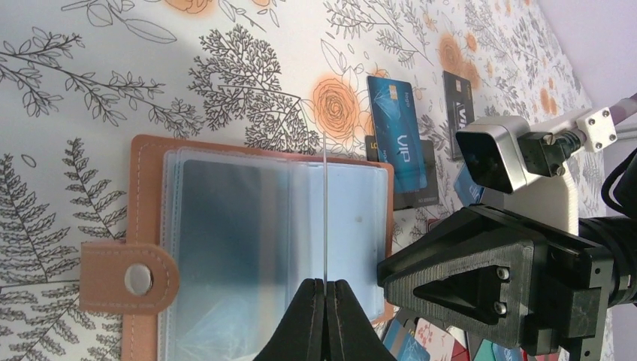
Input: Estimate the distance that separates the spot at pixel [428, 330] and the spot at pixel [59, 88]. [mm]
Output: 262 millimetres
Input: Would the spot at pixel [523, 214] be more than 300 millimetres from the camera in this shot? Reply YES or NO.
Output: NO
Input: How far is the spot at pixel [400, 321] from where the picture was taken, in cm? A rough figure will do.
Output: 23 centimetres
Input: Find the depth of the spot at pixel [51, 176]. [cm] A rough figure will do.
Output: 11 centimetres
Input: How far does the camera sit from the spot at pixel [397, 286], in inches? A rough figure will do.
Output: 7 inches
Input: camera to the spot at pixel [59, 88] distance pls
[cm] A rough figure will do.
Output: 12 centimetres
